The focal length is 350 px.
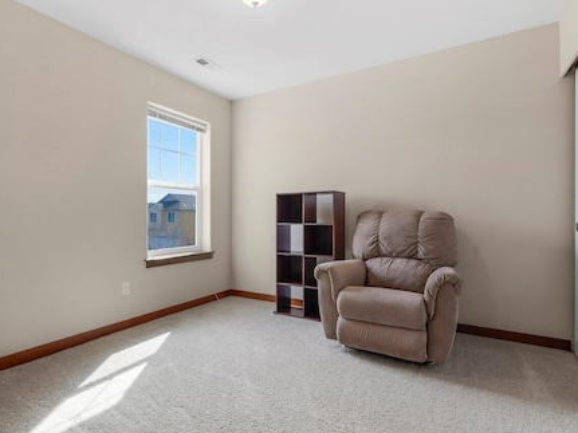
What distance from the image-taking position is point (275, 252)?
4027mm

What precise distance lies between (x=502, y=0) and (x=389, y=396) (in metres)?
2.77

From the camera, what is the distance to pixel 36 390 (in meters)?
1.88

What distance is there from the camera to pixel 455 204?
3323mm

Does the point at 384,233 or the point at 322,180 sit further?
the point at 322,180

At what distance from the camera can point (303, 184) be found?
13.3 feet

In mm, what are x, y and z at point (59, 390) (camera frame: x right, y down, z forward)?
(-1372, 1040, 1895)

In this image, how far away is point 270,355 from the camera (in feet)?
8.42

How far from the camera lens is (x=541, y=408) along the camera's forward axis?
199cm

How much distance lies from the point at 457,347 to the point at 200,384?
2036 mm

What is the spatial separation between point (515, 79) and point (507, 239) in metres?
1.31

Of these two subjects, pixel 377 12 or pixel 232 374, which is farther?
pixel 377 12

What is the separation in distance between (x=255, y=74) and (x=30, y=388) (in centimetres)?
334

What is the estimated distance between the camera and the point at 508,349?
9.49 feet

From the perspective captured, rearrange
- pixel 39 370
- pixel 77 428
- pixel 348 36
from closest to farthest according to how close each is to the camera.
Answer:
pixel 77 428 → pixel 39 370 → pixel 348 36

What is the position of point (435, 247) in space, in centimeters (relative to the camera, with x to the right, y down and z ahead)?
(115, 26, 294)

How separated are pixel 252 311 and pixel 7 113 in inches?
109

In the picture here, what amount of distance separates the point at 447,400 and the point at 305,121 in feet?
9.88

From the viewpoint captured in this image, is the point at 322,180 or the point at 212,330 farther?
the point at 322,180

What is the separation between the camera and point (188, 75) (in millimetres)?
3700

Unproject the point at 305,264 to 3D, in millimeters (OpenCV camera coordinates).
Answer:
(140, 504, 3588)

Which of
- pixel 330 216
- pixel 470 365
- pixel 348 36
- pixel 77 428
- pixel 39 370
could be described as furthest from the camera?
pixel 330 216

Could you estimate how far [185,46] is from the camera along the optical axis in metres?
3.08
